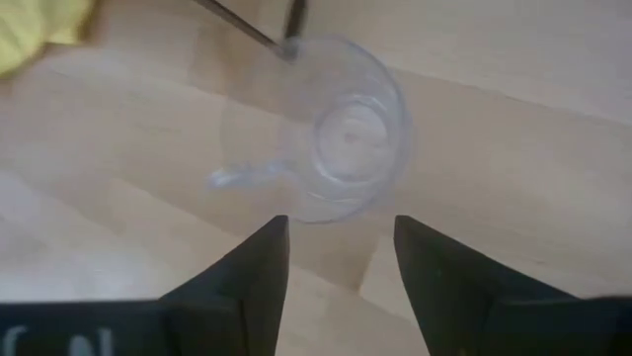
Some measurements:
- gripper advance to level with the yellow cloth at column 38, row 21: 207mm
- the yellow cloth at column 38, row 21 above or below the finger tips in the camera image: above
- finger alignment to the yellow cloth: 249mm to the left, then 85mm up
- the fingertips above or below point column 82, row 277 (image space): above
